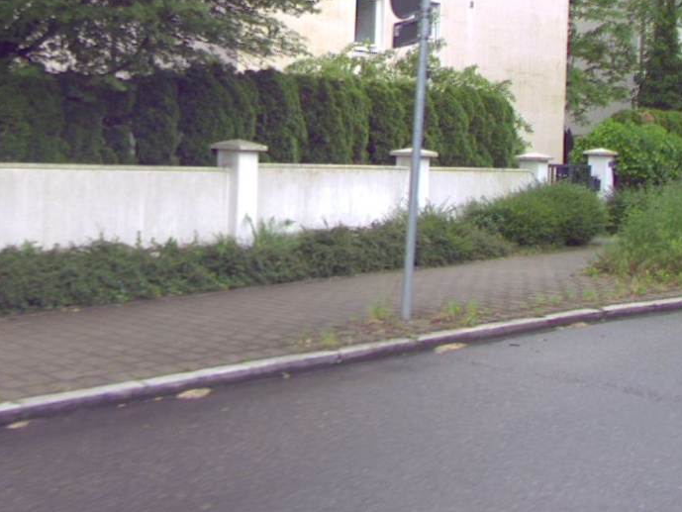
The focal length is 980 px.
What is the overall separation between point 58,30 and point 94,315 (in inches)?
117

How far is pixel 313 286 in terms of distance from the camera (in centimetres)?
1041

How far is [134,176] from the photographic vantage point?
33.5ft

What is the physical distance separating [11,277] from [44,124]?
2.11m

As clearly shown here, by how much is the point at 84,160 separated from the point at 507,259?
20.5 feet

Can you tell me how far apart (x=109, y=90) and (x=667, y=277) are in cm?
656

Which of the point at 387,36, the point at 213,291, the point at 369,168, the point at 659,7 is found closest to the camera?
the point at 213,291

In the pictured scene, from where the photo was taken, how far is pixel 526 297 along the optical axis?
10.0 m

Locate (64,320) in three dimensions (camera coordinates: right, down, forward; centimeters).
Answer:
(-224, 52, 783)

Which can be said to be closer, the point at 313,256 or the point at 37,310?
the point at 37,310

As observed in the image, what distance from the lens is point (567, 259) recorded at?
13.9 meters

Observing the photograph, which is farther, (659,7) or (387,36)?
(659,7)

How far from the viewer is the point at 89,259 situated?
918cm

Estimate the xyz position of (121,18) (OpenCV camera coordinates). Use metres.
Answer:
(-2.04, -2.15, 8.96)

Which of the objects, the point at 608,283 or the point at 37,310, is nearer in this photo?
the point at 37,310

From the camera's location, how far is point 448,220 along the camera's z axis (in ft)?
46.0

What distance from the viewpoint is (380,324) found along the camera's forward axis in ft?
27.3

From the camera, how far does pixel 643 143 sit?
20390 mm

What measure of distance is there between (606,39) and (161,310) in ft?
93.7

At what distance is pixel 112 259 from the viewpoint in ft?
30.3

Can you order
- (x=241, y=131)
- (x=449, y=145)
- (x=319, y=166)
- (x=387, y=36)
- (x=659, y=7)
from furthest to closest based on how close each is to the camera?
(x=659, y=7), (x=387, y=36), (x=449, y=145), (x=319, y=166), (x=241, y=131)

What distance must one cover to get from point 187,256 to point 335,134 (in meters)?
4.03

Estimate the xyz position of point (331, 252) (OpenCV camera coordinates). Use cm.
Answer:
(-14, -5, 1165)
